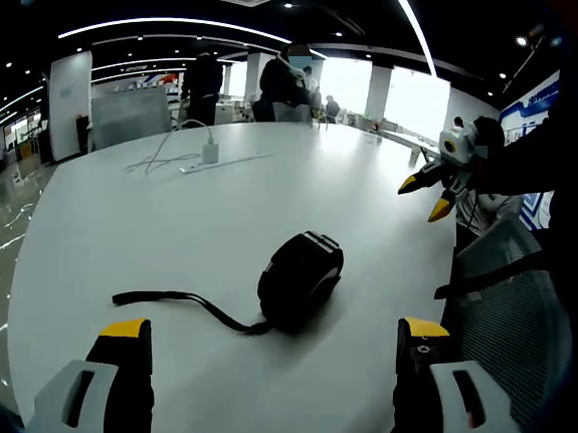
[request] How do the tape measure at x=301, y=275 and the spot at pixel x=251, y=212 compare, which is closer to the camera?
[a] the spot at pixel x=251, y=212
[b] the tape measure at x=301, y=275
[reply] b
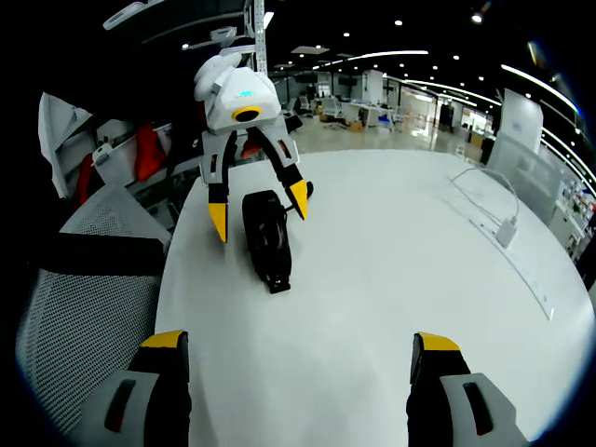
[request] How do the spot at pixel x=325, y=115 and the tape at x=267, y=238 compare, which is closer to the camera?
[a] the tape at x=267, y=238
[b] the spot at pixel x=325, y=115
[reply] a
